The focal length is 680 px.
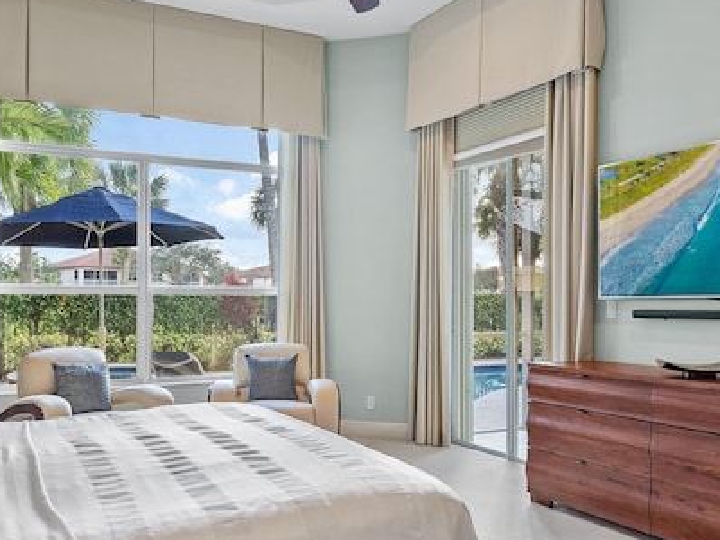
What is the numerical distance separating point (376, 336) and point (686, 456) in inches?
119

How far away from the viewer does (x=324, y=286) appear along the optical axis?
18.9 ft

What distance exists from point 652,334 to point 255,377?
2544 mm

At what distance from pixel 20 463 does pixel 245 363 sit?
288 cm

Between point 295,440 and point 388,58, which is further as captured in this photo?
point 388,58

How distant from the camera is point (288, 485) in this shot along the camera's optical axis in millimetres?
1770

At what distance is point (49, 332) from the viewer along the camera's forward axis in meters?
4.88

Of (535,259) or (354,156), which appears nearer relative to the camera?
(535,259)

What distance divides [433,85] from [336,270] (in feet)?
5.52

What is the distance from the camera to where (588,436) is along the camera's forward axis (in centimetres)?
354

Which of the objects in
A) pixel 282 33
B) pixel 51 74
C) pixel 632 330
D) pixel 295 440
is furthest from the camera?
pixel 282 33

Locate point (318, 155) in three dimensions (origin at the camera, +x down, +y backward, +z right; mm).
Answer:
(-970, -5828, -358)

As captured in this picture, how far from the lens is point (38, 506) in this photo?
1.58 meters

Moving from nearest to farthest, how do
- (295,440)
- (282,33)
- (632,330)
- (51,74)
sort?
(295,440) < (632,330) < (51,74) < (282,33)

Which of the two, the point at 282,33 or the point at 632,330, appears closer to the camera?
the point at 632,330

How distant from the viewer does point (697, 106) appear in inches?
146

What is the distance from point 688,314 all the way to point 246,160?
360 cm

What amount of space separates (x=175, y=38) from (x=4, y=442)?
12.0 ft

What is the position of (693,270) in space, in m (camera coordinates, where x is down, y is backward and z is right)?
(0.01, -3.57, 1.68)

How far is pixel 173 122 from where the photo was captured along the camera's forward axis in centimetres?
541

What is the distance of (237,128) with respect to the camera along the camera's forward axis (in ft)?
18.8

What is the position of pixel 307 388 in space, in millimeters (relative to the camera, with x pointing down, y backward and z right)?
(851, -4835, -377)

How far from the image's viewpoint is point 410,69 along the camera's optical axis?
18.6 feet
